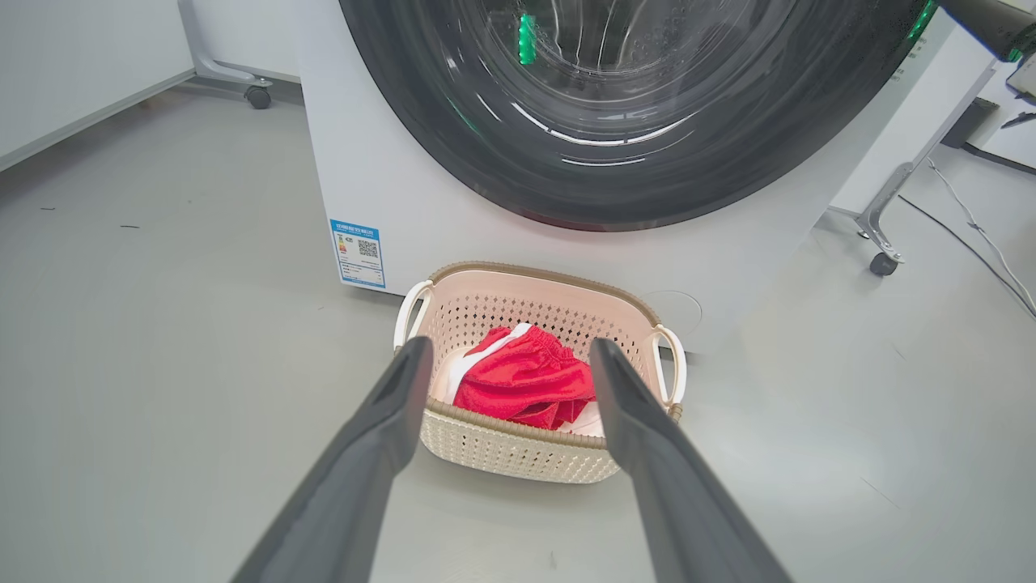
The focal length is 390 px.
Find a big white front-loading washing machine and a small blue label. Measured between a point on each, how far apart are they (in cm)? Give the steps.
Big white front-loading washing machine: pixel (617, 142), depth ~ 36.5 cm
Small blue label: pixel (358, 240), depth ~ 51.4 cm
Gap across the image ~ 31.0 cm
Depth gap = 51.4 - 36.5 = 14.9 cm
Total distance = sqrt(gap across the image**2 + depth gap**2) = sqrt(31.0**2 + 14.9**2) = 34.4 cm
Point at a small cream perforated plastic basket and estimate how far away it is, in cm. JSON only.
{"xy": [476, 440], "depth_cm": 35.6}
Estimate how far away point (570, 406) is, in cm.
41.5
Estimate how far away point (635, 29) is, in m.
0.340
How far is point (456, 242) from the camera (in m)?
0.497
